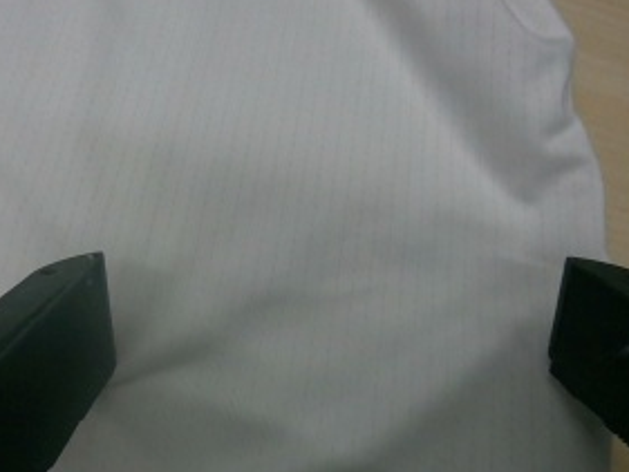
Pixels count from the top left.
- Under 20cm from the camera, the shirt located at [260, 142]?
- yep
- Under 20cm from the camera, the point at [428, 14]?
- yep
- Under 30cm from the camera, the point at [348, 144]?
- yep
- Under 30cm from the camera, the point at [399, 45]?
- yep
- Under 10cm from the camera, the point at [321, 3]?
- nope
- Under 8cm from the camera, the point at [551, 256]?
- nope
